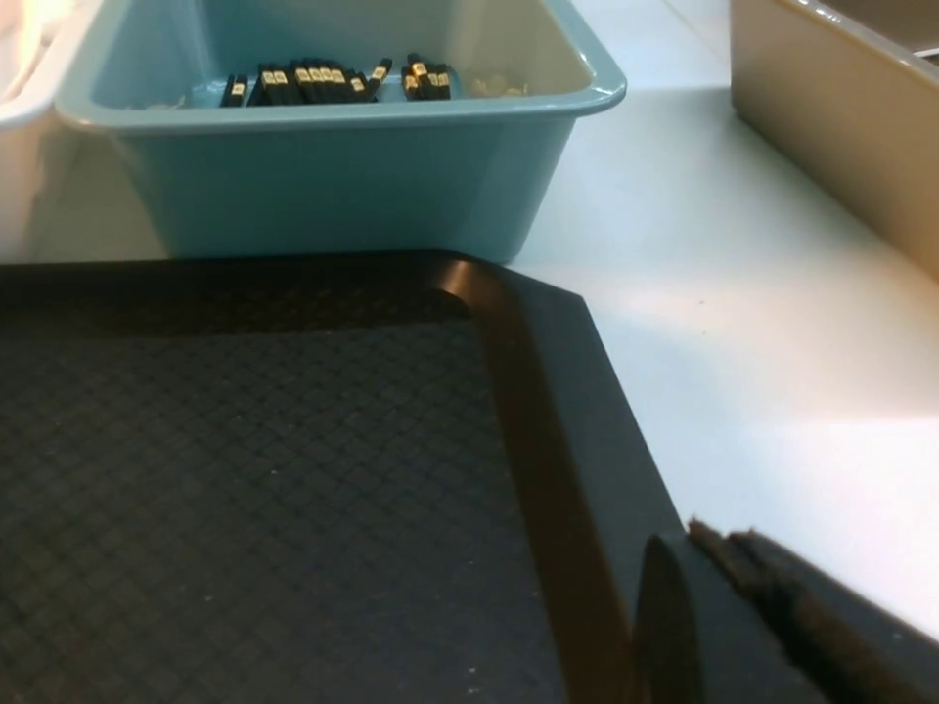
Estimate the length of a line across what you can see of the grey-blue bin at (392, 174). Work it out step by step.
Real size: about 18.5 cm
Opposite edges: (93, 131), (569, 131)
Size in pixels = 569 - 93 = 476 px
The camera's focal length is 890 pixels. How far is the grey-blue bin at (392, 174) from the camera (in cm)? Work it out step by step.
Distance from the camera = focal length * real size / size in pixels = 890 * 18.5 / 476 = 34.6 cm
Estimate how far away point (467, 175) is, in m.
0.370
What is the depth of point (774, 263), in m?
0.428
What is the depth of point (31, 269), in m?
0.385
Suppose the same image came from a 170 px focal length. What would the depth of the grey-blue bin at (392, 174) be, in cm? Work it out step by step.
Distance from the camera = focal length * real size / size in pixels = 170 * 18.5 / 476 = 6.6 cm
